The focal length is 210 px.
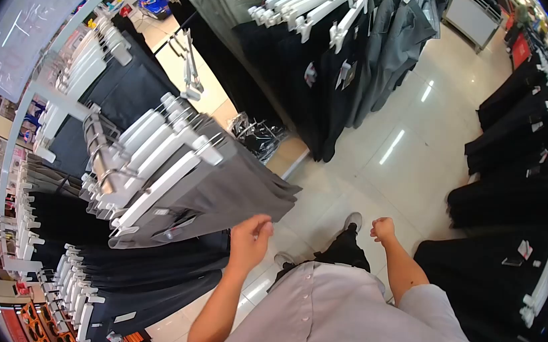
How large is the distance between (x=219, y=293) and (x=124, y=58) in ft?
1.594

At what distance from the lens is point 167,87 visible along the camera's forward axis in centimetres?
43.3

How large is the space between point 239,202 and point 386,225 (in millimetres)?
438

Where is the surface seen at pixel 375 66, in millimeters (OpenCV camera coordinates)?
(451, -463, 738)

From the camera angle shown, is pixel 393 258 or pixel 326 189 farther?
pixel 326 189

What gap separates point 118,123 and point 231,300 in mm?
457

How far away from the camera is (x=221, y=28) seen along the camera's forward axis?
0.464m

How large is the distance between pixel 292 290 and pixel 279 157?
111.1 cm

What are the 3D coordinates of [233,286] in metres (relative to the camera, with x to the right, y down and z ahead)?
(-0.075, 0.213, 0.330)

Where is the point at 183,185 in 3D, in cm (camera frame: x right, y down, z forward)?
(-15.8, 2.5, 33.2)

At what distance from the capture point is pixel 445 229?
3.632 ft

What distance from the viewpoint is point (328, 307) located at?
0.938 ft

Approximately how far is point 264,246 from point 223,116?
1305 millimetres

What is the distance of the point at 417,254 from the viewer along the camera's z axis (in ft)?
3.706

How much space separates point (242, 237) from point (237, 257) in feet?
0.135

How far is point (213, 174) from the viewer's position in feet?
1.195

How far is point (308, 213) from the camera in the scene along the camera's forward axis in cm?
134.2

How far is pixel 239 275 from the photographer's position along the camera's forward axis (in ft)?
1.091

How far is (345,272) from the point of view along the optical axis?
15.97 inches
